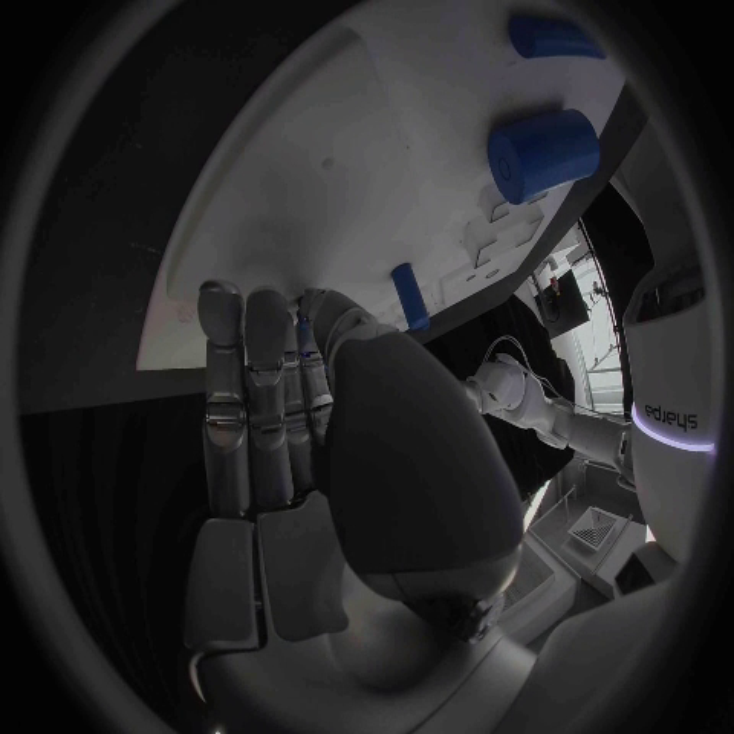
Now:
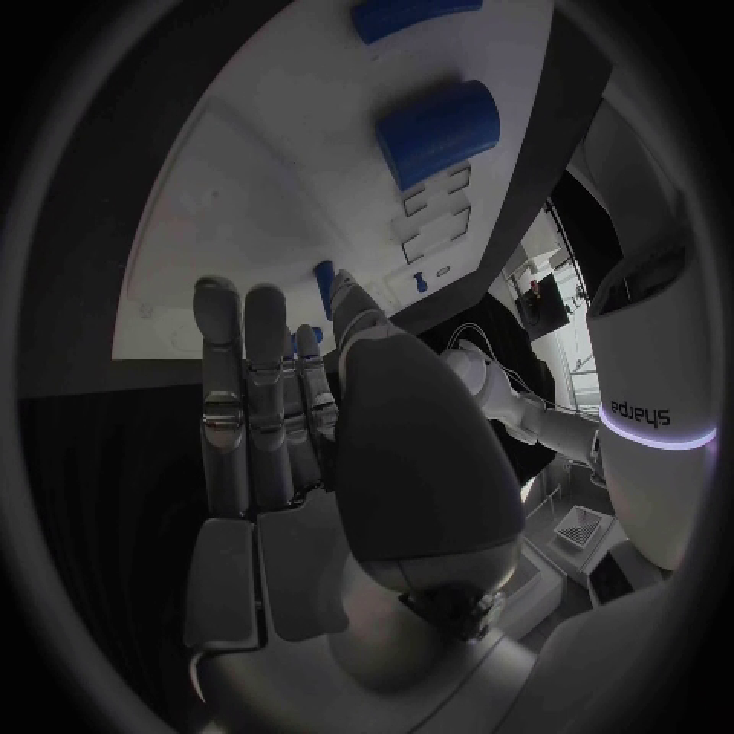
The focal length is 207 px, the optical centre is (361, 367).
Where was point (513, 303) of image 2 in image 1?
[532, 300]
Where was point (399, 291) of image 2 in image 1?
[449, 292]
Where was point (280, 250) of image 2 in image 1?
[367, 246]
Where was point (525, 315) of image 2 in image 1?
[545, 312]
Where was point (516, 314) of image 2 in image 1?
[536, 311]
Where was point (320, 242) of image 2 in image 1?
[407, 241]
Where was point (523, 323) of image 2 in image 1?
[543, 320]
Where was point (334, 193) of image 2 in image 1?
[432, 188]
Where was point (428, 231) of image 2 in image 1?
[503, 238]
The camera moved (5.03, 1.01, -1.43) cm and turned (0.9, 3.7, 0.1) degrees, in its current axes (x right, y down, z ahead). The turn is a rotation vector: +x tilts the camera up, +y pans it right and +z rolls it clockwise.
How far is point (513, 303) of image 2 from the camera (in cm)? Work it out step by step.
In image 1: (532, 300)
Lens distortion: too large to triangulate
Depth ≈ 147.1 cm
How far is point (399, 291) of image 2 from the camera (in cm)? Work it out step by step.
In image 1: (449, 292)
Lens distortion: too large to triangulate
Depth ≈ 29.4 cm
